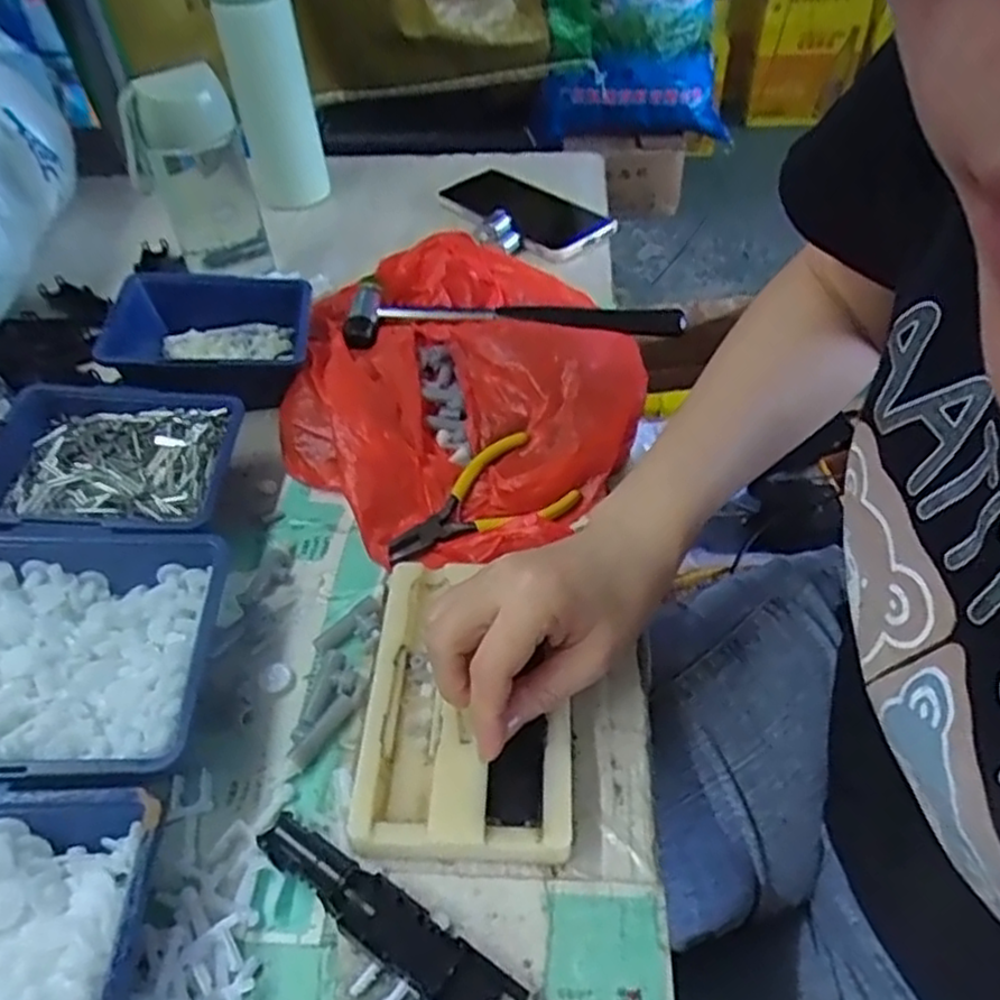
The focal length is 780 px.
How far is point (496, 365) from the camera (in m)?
0.486
